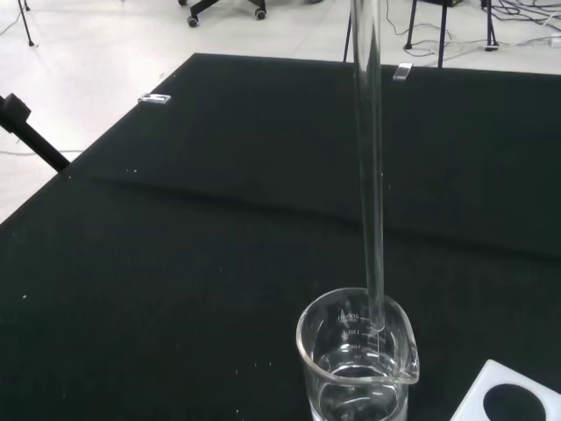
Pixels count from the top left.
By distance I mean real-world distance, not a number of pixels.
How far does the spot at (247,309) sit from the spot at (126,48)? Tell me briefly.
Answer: approx 96.7in
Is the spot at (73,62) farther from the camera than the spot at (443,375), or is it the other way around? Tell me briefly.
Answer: The spot at (73,62), by depth.
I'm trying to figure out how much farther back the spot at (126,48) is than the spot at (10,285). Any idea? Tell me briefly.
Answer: 83.3in more distance.
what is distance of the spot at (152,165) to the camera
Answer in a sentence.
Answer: It's roughly 25.3in from the lens.
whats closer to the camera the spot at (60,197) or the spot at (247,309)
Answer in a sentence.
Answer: The spot at (247,309) is closer.
